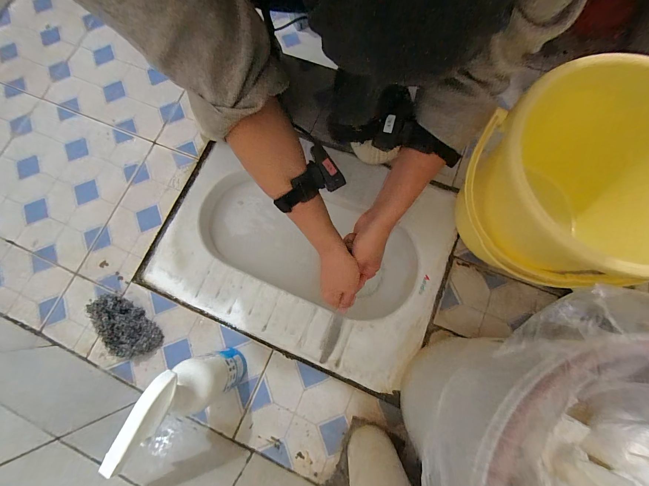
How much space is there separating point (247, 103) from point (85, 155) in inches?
19.21

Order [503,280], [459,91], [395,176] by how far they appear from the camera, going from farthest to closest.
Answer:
[503,280]
[395,176]
[459,91]

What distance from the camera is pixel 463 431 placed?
0.652 ft

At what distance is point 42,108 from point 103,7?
22.97 inches

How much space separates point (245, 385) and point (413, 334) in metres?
0.297

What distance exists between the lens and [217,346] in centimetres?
48.4

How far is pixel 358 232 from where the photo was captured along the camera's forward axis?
439 millimetres

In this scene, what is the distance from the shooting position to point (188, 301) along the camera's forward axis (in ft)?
1.660

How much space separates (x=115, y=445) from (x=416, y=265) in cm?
46.8

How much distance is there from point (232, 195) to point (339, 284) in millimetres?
326

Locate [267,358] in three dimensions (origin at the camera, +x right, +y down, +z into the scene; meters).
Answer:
(-0.098, 0.199, 0.477)

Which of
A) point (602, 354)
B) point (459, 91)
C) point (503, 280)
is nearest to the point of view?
point (602, 354)

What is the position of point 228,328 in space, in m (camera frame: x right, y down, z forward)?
(-0.172, 0.153, 0.494)

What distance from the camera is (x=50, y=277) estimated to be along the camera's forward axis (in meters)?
0.521

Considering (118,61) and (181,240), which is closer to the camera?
(181,240)

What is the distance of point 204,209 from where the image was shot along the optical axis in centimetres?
55.9

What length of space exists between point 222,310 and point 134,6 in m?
0.425

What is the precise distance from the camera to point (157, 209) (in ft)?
1.768

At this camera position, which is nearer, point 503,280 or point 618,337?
point 618,337

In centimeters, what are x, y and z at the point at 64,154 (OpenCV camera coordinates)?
(-53.2, -18.1, 56.5)

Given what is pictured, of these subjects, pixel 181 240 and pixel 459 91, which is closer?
pixel 459 91

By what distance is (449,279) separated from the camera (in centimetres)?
48.9

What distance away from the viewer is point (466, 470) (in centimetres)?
18.7
